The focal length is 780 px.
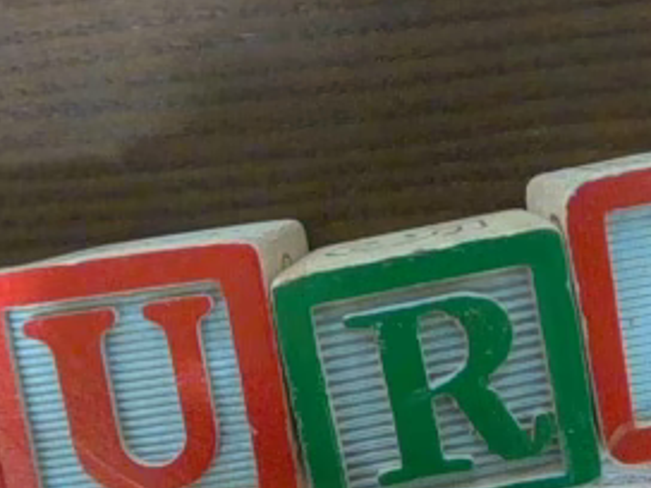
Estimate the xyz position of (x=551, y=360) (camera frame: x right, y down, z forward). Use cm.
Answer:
(2.3, 1.2, 7.6)

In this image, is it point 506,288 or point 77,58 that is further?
point 77,58

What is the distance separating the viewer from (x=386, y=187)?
0.107 meters

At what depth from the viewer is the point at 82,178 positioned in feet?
0.367

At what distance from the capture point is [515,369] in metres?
0.076

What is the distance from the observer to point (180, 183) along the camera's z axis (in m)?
0.110

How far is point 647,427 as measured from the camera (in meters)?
0.075

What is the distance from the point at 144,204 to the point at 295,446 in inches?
1.79

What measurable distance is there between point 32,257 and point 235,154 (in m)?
0.032

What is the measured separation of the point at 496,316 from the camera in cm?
7.6

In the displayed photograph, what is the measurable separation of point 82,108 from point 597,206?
7.1 centimetres

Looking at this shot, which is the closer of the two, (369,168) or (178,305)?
(178,305)

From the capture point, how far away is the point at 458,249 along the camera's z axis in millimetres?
76

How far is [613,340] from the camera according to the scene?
75 millimetres

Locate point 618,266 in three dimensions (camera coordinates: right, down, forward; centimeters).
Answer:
(2.9, 0.2, 7.4)

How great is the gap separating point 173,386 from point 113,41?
0.170ft
